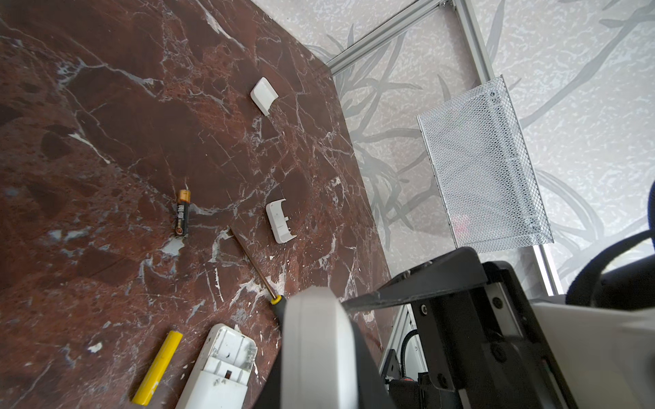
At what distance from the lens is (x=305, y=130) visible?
47.0cm

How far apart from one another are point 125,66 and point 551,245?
845 millimetres

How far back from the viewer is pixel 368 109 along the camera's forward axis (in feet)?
2.36

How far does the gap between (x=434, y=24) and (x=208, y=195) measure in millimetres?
711

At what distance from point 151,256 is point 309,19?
59.4 centimetres

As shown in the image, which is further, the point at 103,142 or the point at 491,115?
the point at 491,115

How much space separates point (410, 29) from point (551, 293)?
0.73 metres

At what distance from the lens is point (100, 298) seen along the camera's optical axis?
0.16m

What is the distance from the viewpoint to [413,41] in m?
0.64

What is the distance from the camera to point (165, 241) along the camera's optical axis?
0.20m

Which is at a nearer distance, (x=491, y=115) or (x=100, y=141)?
(x=100, y=141)

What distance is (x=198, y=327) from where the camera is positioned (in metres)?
0.20

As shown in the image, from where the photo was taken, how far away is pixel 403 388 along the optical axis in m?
0.06

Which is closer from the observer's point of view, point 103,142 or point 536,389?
point 536,389

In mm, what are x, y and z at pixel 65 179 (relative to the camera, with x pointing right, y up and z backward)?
(-179, 16, -158)

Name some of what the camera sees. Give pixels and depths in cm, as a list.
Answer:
- yellow battery [158,368]: 16.7 cm
- black-and-orange battery [183,214]: 21.0 cm

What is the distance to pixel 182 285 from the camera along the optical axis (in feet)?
0.67

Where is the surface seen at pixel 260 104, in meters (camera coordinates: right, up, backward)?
(-0.100, 0.142, -0.352)
